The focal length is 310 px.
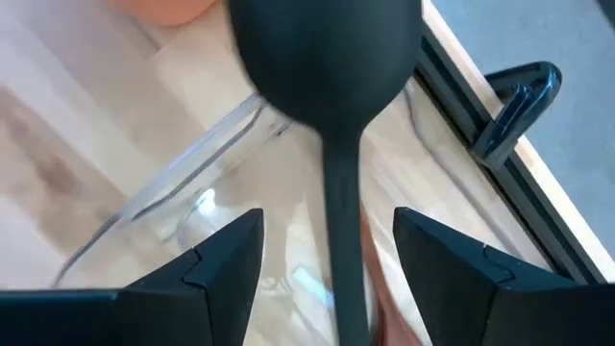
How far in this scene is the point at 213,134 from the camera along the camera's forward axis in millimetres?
218

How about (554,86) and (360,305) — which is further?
(360,305)

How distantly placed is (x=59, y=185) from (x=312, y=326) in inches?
8.12

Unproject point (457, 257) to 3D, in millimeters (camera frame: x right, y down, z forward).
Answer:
(35, 20, 72)

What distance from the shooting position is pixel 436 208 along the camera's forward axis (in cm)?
23.7

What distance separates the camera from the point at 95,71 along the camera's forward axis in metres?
0.21

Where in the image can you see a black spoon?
[327,58]

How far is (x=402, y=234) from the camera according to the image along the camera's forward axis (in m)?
0.10

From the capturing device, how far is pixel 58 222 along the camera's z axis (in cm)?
21.4

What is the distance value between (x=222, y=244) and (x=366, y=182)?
16.7cm

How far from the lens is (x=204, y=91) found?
216mm

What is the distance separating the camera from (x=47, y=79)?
20.6 cm

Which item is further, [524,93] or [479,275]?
[524,93]

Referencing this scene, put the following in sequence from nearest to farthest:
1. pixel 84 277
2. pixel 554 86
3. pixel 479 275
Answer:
pixel 479 275 < pixel 554 86 < pixel 84 277

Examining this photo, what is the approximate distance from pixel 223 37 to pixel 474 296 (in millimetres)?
210

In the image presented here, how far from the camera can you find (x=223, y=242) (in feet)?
0.25

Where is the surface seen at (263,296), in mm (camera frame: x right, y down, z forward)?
(-31, 92, 231)
